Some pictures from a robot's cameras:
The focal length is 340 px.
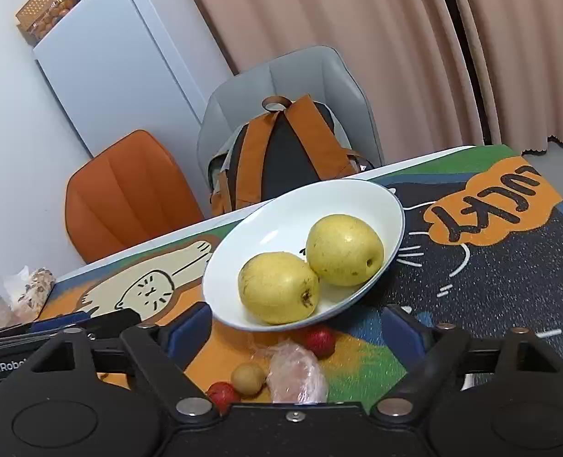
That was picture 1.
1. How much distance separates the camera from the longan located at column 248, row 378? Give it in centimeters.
24.1 cm
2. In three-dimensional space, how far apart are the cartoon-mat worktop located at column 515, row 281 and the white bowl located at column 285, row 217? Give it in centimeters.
25.7 cm
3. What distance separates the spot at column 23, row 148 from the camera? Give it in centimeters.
90.5 cm
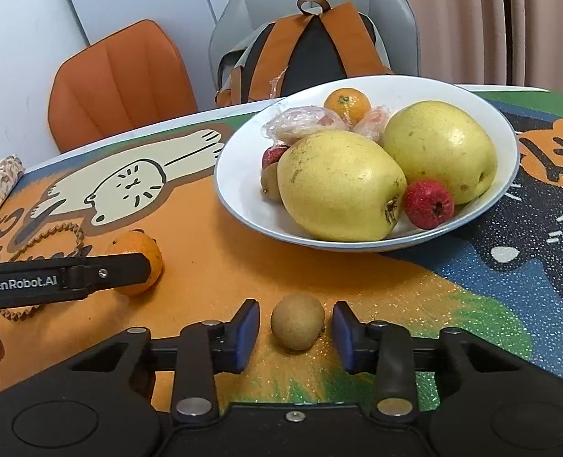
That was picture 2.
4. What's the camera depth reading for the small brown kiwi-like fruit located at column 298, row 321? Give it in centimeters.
15.4 cm
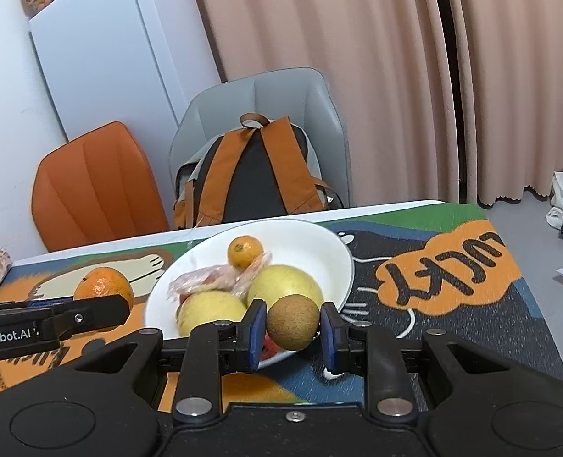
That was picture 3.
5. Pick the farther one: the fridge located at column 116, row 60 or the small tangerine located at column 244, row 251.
the fridge
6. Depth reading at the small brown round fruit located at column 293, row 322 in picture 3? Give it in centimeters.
12.6 cm
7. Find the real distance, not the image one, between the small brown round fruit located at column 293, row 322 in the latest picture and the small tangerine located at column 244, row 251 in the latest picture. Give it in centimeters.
23.9 cm
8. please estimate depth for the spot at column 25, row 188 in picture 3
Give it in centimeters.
92.3 cm
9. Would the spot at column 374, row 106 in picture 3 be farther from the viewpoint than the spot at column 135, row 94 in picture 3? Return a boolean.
true
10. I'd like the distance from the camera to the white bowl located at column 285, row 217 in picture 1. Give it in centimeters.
39.7 cm
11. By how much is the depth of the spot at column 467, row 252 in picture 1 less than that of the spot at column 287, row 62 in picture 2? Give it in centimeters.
31.5 cm
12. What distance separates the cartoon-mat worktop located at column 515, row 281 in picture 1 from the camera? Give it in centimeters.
21.8 cm
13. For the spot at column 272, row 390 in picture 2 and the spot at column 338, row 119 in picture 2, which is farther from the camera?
the spot at column 338, row 119 in picture 2
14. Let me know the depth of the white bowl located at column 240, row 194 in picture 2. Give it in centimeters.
21.5 cm
